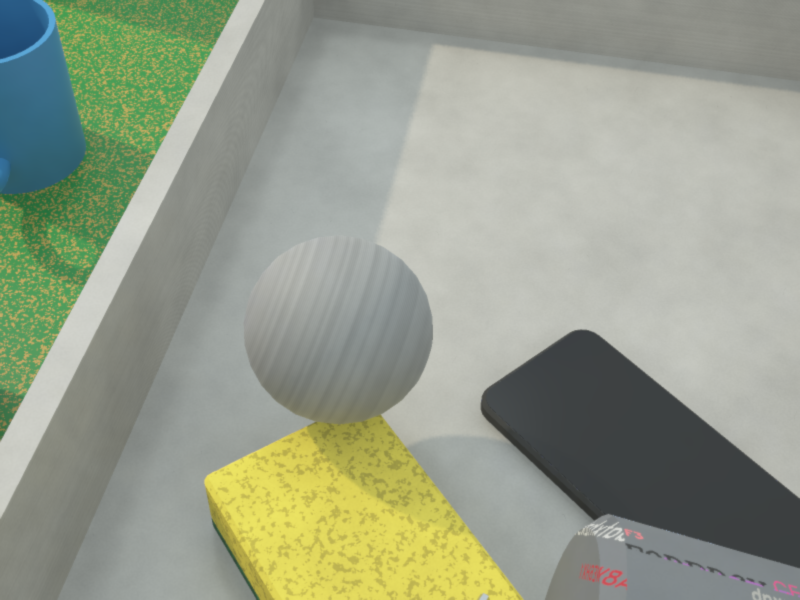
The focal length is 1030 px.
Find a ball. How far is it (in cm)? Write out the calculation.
Location: (338, 329)
Edges: (244, 329), (432, 329)
Apparent size = 432 - 244 = 188 px
True size ~ 7.0 cm
Distance from the camera = focal length * true size / apparent size = 1030 * 7.0 / 188 = 38.4 cm
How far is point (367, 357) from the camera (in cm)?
36.6
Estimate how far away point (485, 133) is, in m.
0.592
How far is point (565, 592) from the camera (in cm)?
33.7
